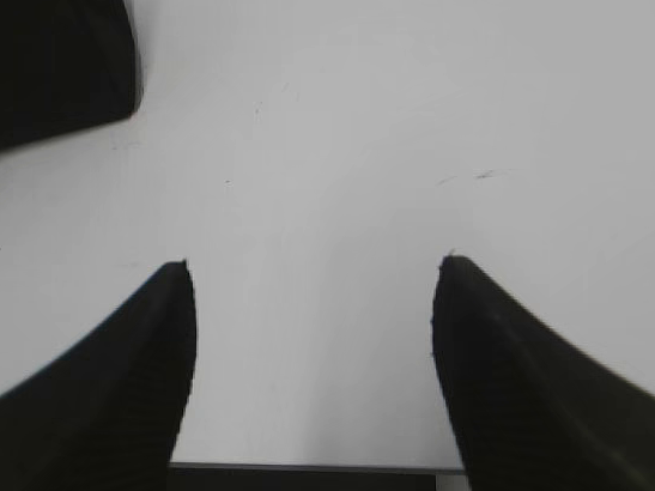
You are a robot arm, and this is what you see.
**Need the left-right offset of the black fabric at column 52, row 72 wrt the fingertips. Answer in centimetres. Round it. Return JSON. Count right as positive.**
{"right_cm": -17}

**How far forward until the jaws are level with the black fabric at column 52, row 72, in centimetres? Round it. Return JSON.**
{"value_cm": 30}

